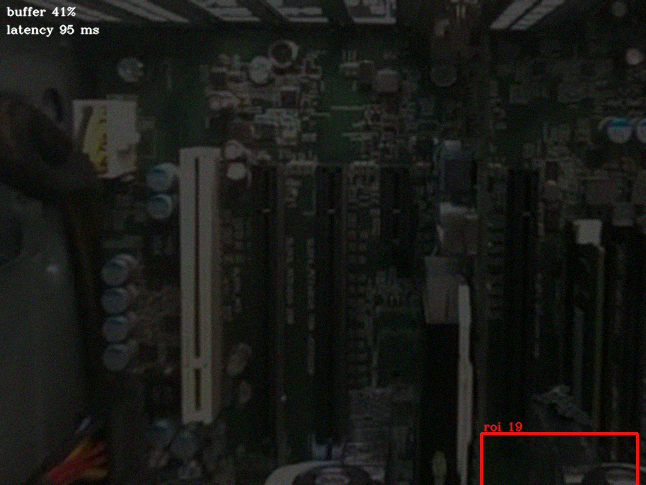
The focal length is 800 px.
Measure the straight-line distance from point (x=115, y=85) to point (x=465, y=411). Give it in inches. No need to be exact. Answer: 6 in
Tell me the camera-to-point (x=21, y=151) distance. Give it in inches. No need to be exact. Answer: 8 in
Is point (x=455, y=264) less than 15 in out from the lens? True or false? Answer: True
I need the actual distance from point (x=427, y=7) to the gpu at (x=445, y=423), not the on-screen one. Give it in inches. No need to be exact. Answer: 4 in
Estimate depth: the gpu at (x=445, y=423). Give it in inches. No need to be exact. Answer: 8 in
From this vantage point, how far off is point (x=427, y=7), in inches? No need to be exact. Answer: 8 in
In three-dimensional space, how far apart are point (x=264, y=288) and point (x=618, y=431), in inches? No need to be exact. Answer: 5 in
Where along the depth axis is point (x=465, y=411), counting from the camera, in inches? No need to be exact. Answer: 7 in
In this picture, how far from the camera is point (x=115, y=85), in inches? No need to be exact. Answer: 10 in
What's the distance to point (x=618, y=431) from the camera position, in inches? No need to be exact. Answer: 10 in
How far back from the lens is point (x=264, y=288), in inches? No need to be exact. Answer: 10 in
